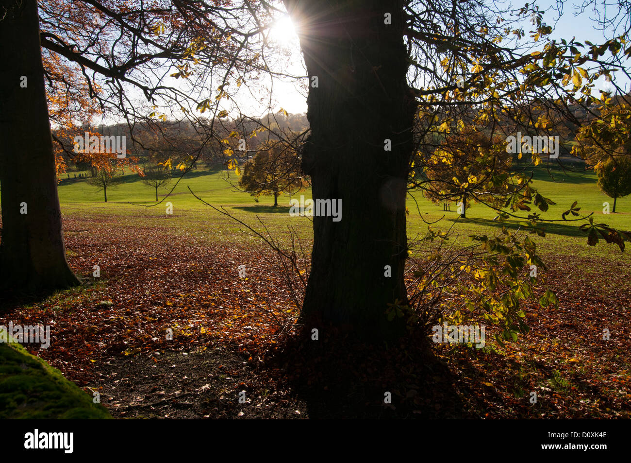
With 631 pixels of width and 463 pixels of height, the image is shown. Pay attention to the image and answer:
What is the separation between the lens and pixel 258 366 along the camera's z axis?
4.36 metres

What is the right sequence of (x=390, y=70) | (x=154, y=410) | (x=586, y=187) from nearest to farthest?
(x=154, y=410), (x=390, y=70), (x=586, y=187)

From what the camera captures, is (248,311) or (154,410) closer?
(154,410)

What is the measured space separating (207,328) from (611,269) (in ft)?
45.0

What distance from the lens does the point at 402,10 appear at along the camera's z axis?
435cm

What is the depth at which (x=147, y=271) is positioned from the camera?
9586 millimetres

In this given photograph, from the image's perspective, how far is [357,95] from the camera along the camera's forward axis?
167 inches

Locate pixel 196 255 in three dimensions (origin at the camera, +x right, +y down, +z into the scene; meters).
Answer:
(-4.17, 0.85, 12.67)

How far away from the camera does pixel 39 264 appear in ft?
23.4

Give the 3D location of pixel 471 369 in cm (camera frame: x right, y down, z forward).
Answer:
(192, 170, 443)

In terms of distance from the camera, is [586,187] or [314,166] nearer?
[314,166]

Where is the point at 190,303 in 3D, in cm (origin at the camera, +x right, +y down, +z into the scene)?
(-253, 147, 732)

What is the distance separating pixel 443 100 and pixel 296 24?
2.54m

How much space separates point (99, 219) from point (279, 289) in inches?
852

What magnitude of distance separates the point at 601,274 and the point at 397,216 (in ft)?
36.8

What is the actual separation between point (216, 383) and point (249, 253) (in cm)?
994

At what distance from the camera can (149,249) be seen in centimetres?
1302

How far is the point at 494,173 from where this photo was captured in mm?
4121

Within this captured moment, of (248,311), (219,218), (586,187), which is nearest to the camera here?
(248,311)

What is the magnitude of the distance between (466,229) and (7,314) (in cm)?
2391

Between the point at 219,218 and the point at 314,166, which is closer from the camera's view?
the point at 314,166

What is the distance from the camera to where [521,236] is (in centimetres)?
1998

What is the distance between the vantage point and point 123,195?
66312 mm
